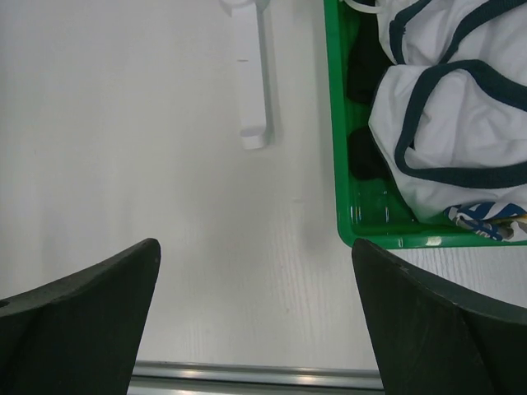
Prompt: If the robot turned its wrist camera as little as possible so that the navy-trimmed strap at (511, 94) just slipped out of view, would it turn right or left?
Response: Left

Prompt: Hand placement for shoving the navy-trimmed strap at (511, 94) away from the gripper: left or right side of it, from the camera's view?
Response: Left

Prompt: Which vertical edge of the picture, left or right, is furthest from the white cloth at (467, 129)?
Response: Left

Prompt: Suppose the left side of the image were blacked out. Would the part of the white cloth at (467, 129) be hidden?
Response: No

